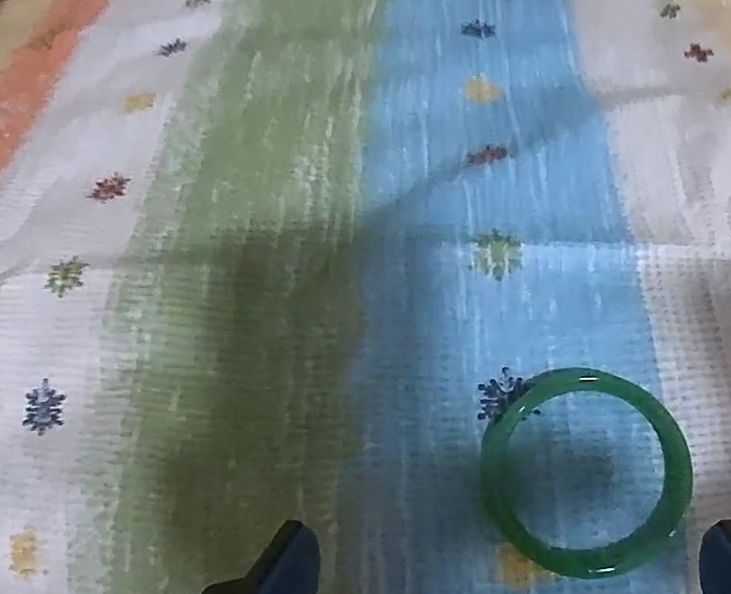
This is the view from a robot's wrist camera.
Question: Where along the depth axis is the surface at 499,338, counting from the camera?
A: 20.4 centimetres
B: 12.6 centimetres
Answer: A

Question: Which of the surface at 119,17 and the surface at 78,165 is the camera farther from?
A: the surface at 78,165
B: the surface at 119,17
Answer: B

Question: For this image, determine the depth of the surface at 85,81.
A: 32.1 centimetres
B: 19.2 centimetres
Answer: A

Question: Range to the surface at 599,159?
A: 8.4 centimetres
B: 24.4 centimetres
C: 14.3 centimetres
Answer: B

Question: Please tell me the depth of the surface at 562,565 as seen from the camera.
A: 3.7 centimetres
B: 6.0 centimetres
C: 9.8 centimetres
D: 15.9 centimetres
Answer: D

Question: Camera distance of the surface at 541,381?
A: 33.0 centimetres
B: 96.3 centimetres
C: 56.4 centimetres
D: 19.4 centimetres
Answer: D

